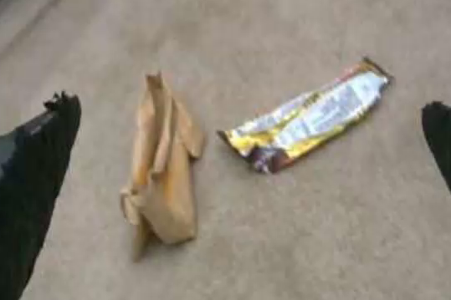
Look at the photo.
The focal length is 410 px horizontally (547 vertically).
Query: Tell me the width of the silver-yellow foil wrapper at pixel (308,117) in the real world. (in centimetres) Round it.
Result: 6 cm
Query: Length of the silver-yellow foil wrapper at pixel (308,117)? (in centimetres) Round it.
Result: 19 cm
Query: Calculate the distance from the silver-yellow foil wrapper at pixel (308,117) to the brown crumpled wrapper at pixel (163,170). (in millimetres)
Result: 173 mm
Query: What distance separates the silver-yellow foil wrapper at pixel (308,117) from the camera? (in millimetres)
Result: 473 mm
